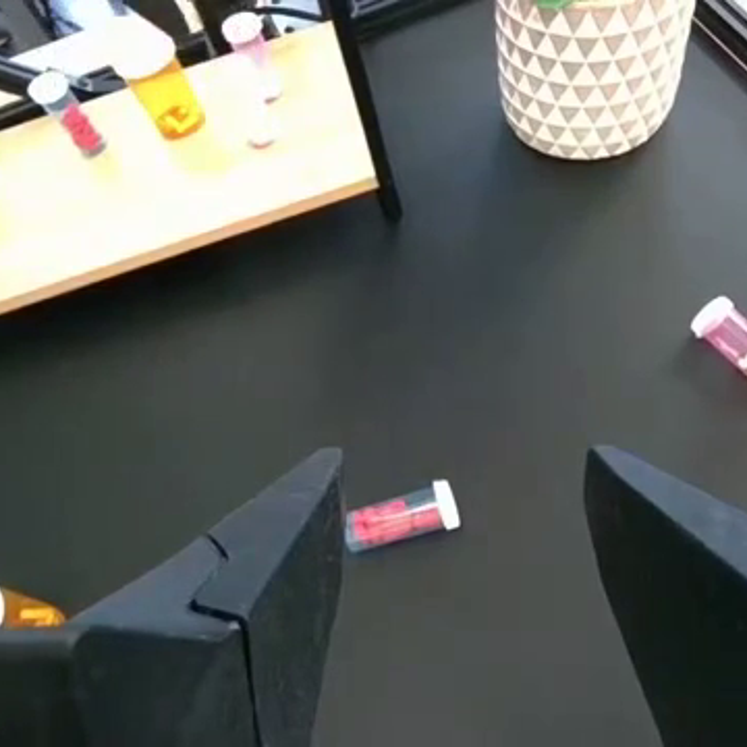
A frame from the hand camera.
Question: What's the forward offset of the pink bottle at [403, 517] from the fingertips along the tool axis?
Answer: approximately 22.5 cm

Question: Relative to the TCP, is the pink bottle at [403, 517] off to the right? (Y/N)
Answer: N

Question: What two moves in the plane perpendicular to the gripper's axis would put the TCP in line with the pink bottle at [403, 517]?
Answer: left: 1.9 cm / down: 15.0 cm

